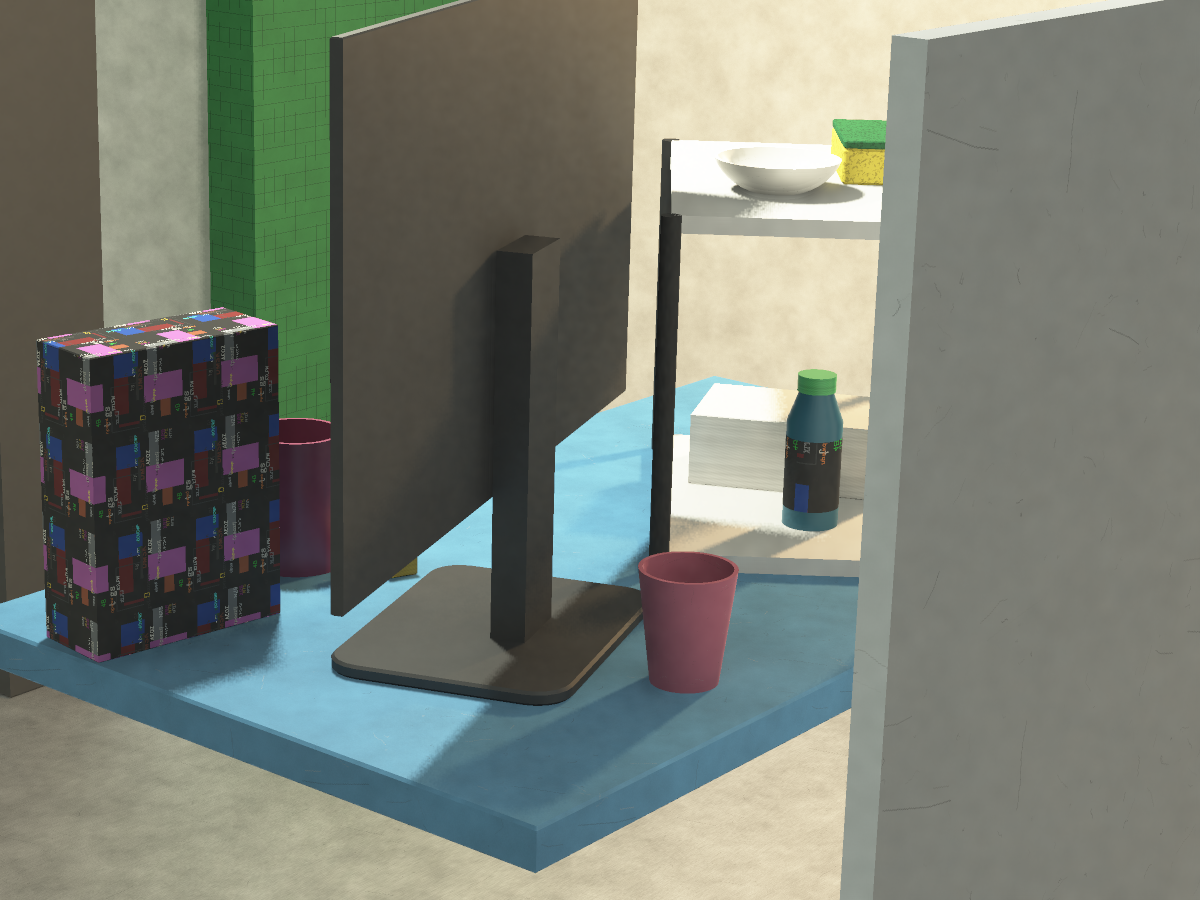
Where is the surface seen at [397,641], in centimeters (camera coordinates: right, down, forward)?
(-13.7, 13.0, 174.2)

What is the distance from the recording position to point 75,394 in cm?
167.5

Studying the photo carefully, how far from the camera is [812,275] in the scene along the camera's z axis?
424.1 cm

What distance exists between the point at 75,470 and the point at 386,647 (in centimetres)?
23.8

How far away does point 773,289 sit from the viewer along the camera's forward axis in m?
4.27

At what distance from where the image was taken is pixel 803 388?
1.96 metres

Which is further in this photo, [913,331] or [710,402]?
[710,402]

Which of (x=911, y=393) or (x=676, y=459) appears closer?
(x=911, y=393)

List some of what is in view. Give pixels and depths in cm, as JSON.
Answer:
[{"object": "monitor", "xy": [473, 330], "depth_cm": 165.6}, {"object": "box", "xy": [159, 480], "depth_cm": 171.6}]

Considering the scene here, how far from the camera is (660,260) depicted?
6.092 ft

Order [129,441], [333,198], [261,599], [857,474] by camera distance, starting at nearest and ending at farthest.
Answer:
[333,198]
[129,441]
[261,599]
[857,474]

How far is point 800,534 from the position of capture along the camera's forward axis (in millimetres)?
1977

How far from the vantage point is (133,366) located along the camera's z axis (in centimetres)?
168.0

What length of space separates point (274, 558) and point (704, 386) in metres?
0.73

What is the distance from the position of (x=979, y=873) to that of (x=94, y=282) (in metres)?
2.24

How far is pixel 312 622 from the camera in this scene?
180.1 cm

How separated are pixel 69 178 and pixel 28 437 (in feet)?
1.14

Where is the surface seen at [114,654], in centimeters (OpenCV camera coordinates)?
(-32.6, 13.7, 172.2)
